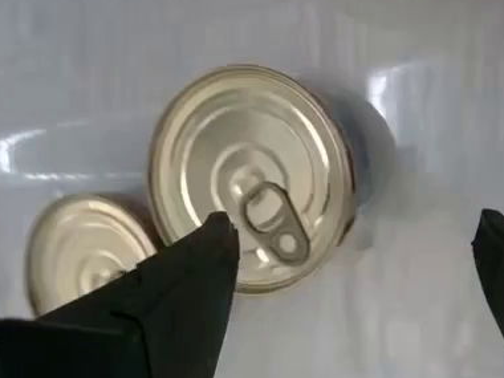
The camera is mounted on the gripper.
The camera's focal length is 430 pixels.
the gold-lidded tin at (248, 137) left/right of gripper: Left.
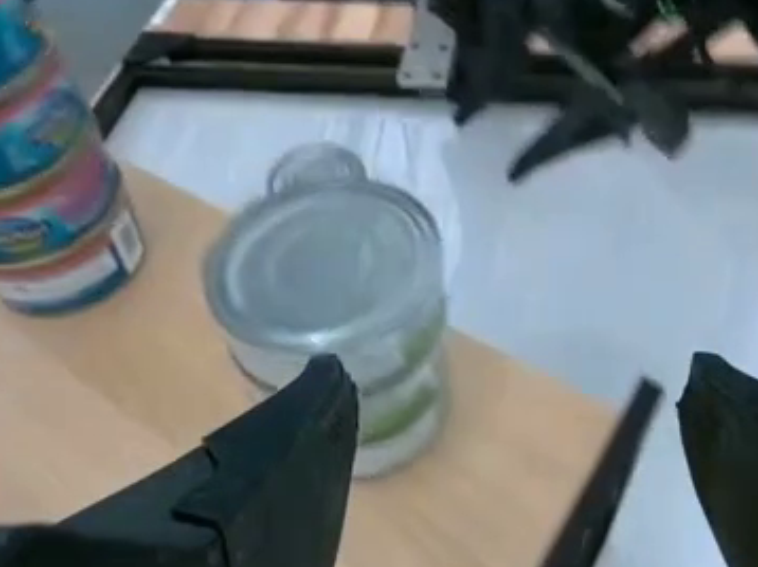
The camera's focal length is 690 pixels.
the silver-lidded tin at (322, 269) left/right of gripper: Left.
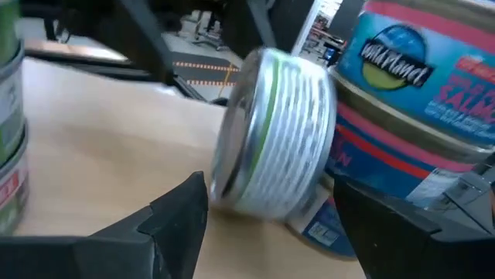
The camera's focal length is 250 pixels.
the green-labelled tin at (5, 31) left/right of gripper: Left.
